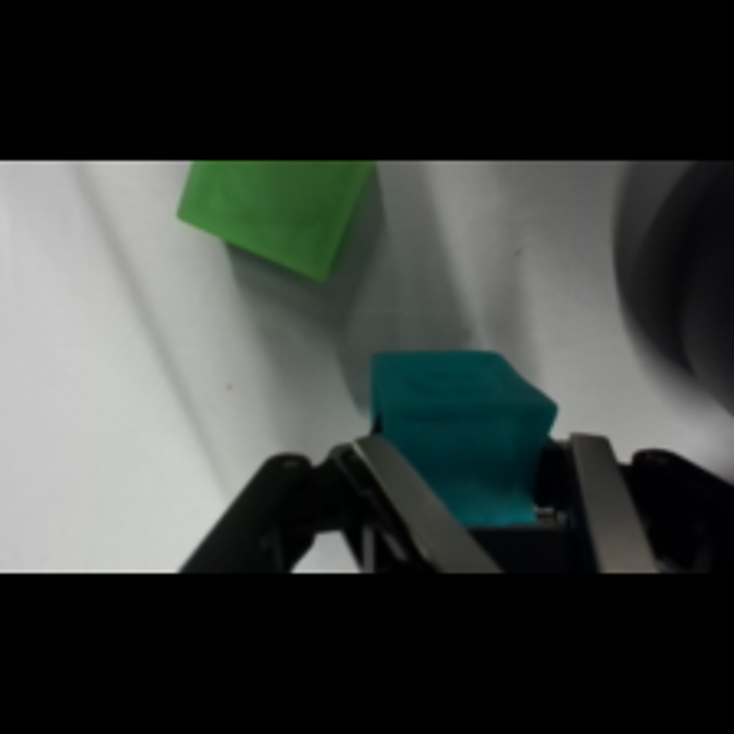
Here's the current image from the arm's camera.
The image puts the green cube at [280, 211] at a depth of 13.6 centimetres.
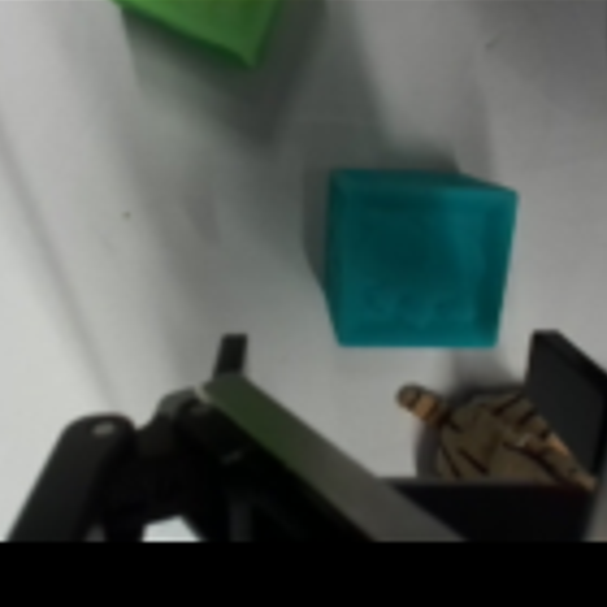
The image puts the blue cube at [422, 257] at a depth of 17.3 centimetres.
